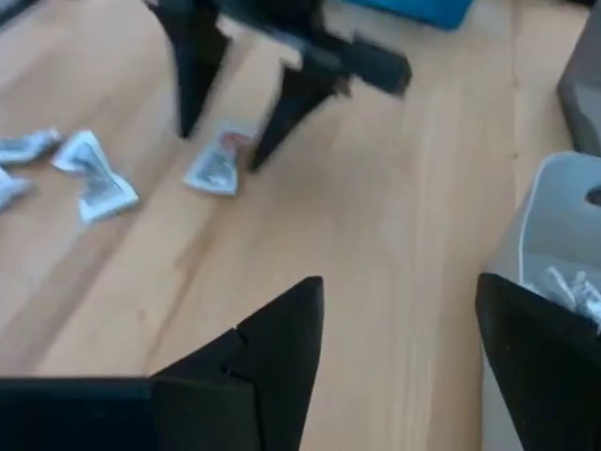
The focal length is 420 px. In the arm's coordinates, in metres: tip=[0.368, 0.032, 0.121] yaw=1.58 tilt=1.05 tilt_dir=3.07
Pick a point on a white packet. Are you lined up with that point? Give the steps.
White packet: at (18, 150)
Spot straight below the gripper: (344, 416)
Offset right in the picture ~ -0.209 m
Offset up in the picture ~ 0.140 m
Picture right, in the arm's axes = (cos(yaw), sin(yaw)) = (cos(1.58), sin(1.58)) = (-0.009, 1.000)
Picture up, in the arm's axes = (-sin(yaw), cos(yaw)) = (-1.000, -0.009)
Move = offset right * picture right + offset up * picture up = -0.209 * (-0.009, 1.000) + 0.140 * (-1.000, -0.009) = (-0.138, -0.210) m
New position = tip + move = (0.368, 0.032) + (-0.138, -0.210) = (0.230, -0.178) m
Distance to move = sqrt((-0.138)**2 + (-0.210)**2) = 0.251 m
Lined up (within 0.02 m)? 0.251 >= 0.02, so no
